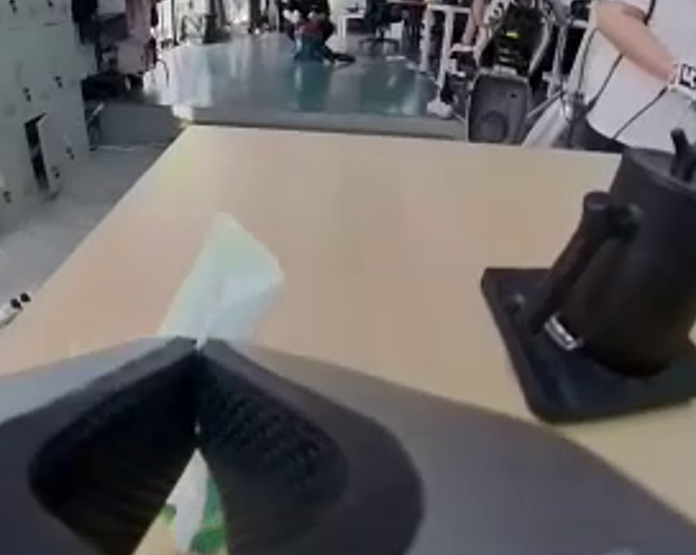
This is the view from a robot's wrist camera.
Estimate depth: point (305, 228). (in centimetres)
Approximately 50.1cm.
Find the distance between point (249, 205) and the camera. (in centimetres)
Its depth is about 52.5cm.
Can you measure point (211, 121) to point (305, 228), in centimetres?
Roughly 223.3cm.
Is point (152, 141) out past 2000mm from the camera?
yes
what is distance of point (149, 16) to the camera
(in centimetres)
Estimated at 238.0cm.
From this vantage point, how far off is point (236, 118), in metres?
2.378m, roughly.
